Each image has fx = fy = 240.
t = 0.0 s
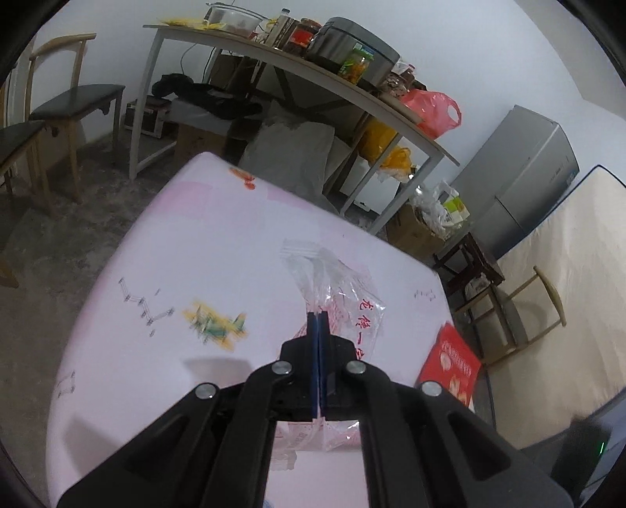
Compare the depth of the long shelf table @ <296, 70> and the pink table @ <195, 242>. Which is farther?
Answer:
long shelf table
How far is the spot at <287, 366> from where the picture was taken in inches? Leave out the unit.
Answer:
3.2
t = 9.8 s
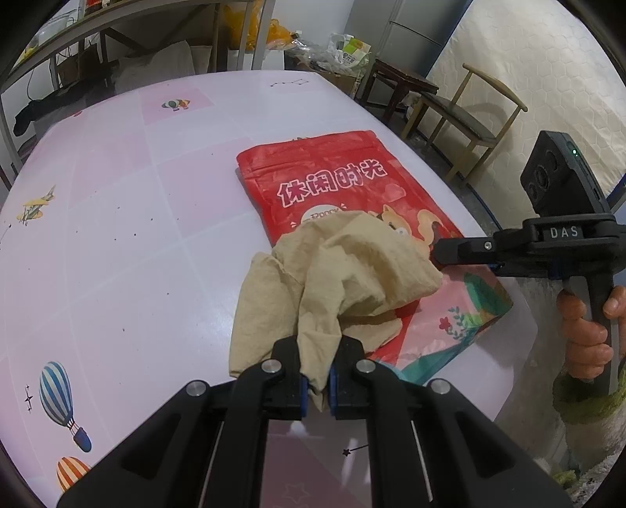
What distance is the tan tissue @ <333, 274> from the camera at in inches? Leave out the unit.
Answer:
4.4
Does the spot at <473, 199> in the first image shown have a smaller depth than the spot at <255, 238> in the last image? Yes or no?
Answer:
no
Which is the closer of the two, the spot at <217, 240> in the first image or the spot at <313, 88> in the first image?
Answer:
spot at <217, 240> in the first image
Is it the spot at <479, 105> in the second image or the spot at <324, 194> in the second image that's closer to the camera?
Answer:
spot at <324, 194> in the second image
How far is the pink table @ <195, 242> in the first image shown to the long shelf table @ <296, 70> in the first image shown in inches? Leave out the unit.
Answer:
23.7
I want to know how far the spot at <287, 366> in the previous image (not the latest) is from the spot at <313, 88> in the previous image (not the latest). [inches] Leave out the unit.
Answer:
69.8
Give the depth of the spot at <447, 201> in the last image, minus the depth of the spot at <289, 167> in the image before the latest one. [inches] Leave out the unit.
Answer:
-37.5
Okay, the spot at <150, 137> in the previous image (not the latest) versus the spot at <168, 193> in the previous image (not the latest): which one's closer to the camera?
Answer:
spot at <168, 193> in the previous image (not the latest)
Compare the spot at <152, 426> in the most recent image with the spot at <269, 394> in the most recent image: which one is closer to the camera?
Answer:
spot at <152, 426> in the most recent image
